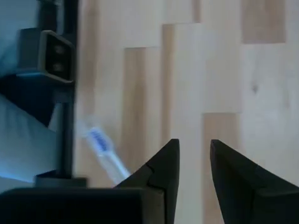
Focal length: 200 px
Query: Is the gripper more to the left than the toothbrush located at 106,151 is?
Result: nope
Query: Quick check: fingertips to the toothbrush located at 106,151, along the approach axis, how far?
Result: 9.2 cm
